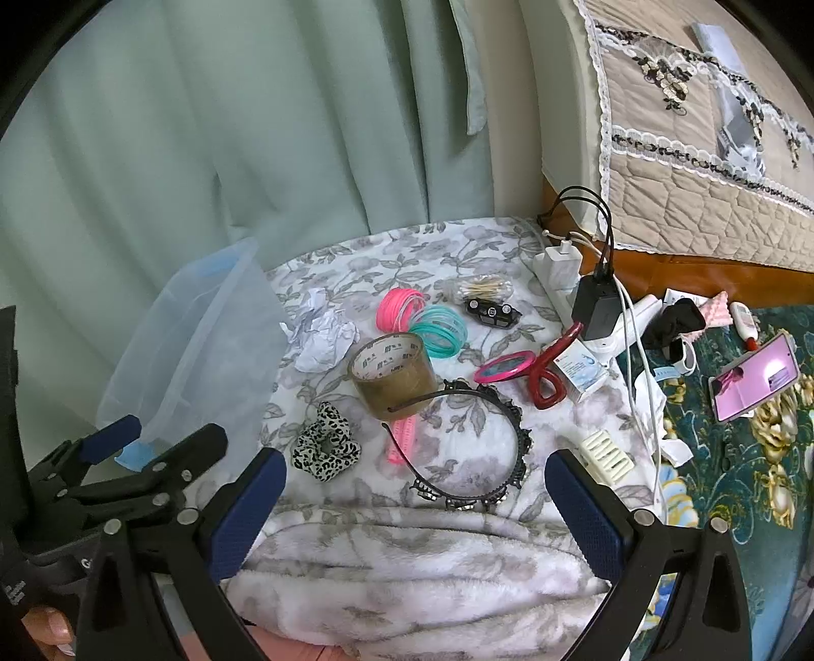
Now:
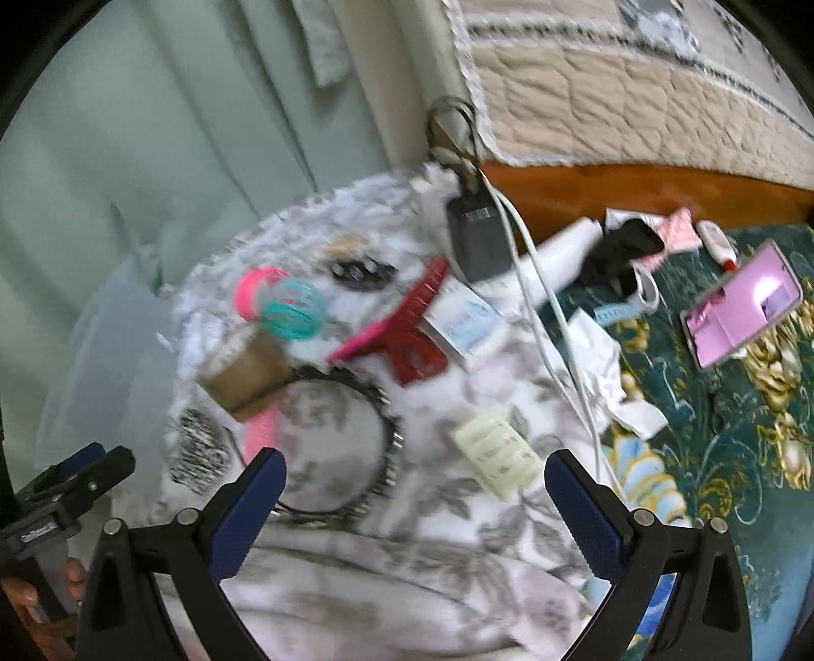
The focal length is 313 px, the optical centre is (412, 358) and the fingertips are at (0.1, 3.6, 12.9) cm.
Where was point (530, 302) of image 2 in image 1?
[614, 357]
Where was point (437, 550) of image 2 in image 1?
[558, 527]
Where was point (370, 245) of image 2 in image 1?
[505, 291]
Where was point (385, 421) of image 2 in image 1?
[520, 432]
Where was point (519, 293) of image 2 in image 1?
[612, 351]
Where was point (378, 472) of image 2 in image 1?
[514, 470]
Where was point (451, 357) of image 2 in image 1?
[566, 392]
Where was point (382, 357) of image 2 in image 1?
[515, 384]
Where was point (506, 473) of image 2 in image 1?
[607, 474]
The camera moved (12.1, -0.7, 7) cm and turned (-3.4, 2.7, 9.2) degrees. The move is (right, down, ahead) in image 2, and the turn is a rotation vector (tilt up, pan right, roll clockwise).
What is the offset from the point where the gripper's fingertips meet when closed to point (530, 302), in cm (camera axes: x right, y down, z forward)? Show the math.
In image 1: (614, 357)
Lens distortion: too large to triangulate
Depth by eye ≈ 19.2 cm
Right of the camera ≈ 7.7 cm
Down from the camera ≈ -3.6 cm
From the fingertips = (right, down, depth) - fingertips = (7.7, -3.6, 19.2) - (0.1, 3.6, 12.9) = (7.6, -7.2, 6.3) cm
Would the fingertips close on that exact spot? no
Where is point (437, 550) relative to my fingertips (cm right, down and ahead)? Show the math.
In image 1: (558, 527)
Lens distortion: too large to triangulate
Depth by eye ≈ 16.6 cm
Right of the camera ≈ 1.5 cm
Down from the camera ≈ 11.9 cm
From the fingertips = (right, down, depth) - fingertips = (1.5, 11.9, 16.6) - (0.1, 3.6, 12.9) = (1.4, 8.3, 3.7) cm
Would the fingertips close on that exact spot? no
